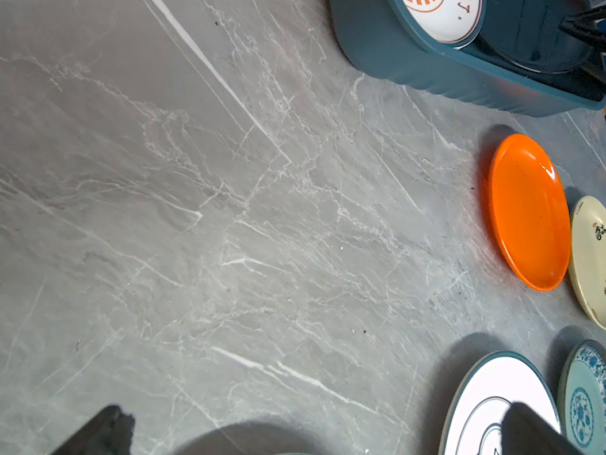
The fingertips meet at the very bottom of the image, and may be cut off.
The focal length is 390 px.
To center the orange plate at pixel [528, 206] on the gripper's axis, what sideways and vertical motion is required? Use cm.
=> 23.4 cm to the right; 10.0 cm down.
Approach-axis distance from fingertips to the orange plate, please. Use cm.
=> ~31.0 cm.
